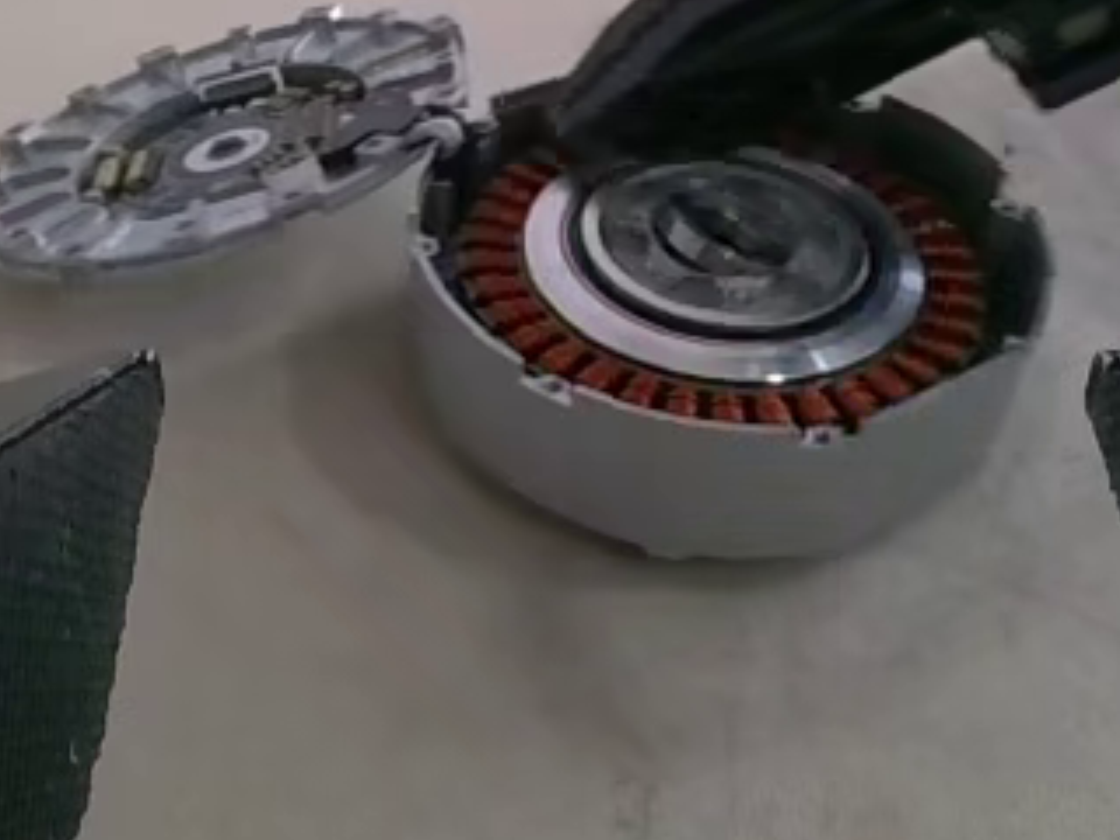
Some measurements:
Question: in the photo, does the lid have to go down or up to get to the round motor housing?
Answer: down

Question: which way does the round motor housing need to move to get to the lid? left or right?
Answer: left

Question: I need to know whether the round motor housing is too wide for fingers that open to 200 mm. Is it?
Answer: Nope

